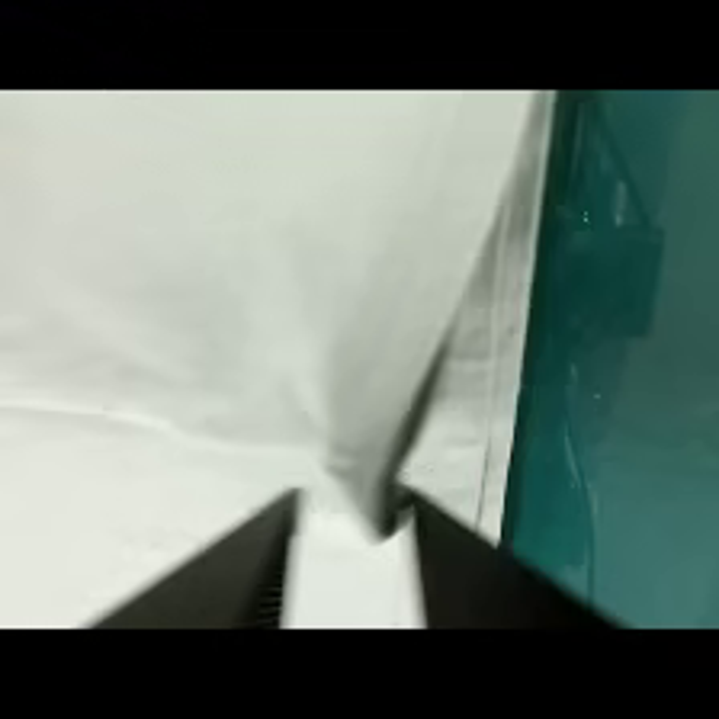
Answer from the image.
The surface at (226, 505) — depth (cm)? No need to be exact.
Approx. 26 centimetres.
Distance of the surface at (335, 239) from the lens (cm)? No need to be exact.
Approx. 21 centimetres.
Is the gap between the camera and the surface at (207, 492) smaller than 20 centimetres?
Nope.
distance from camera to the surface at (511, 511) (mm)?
Approx. 238 millimetres.
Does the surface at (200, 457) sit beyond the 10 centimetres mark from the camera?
Yep.
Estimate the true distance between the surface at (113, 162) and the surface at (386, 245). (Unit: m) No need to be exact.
Approx. 0.08 metres.
